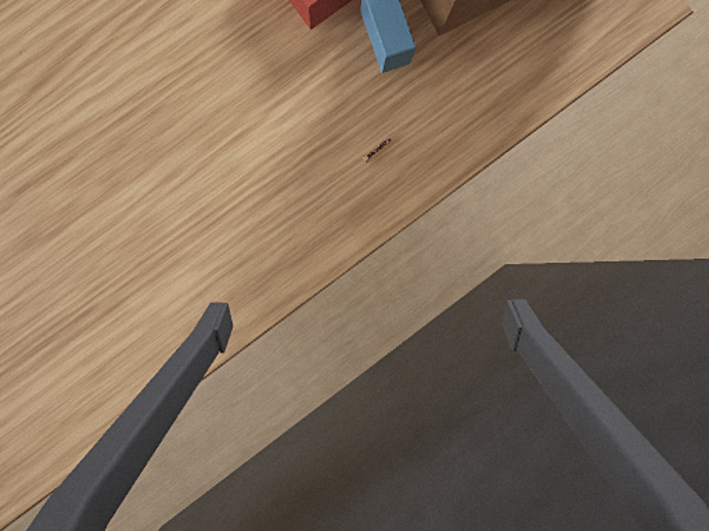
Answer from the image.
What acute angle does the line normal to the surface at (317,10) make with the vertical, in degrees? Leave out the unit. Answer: 89
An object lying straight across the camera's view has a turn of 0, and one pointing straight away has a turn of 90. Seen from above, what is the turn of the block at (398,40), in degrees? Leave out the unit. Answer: 71
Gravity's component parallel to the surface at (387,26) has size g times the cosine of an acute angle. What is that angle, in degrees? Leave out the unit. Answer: 90
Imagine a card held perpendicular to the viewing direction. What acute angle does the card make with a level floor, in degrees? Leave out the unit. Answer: 3
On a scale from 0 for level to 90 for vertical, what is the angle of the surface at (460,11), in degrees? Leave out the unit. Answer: 90
